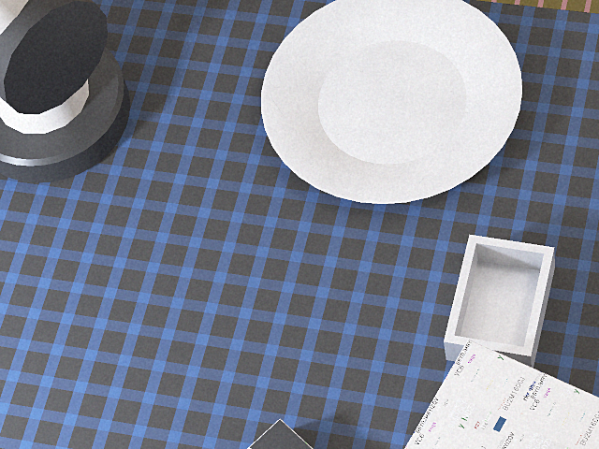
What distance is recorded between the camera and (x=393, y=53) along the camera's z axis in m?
1.69

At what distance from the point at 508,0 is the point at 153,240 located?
1.17m

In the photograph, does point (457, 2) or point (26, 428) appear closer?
point (26, 428)

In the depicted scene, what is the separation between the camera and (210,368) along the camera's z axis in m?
1.56

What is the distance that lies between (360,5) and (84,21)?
27.0cm

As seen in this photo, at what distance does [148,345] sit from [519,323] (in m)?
0.30

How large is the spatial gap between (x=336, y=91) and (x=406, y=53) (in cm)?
7.0

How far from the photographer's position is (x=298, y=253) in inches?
63.24

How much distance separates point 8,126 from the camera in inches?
65.58

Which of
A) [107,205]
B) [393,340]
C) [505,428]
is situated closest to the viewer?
[505,428]

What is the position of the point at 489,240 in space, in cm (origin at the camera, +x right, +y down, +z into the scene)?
(15.1, 1.3, 155.3)

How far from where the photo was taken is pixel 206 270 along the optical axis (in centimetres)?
160.9

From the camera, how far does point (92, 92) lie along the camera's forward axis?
5.489 ft

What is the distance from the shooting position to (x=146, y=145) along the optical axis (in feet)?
5.51

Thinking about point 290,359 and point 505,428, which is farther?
point 290,359

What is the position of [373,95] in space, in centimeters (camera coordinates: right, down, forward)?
(6.3, -11.0, 167.1)

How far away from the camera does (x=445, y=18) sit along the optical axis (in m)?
1.69
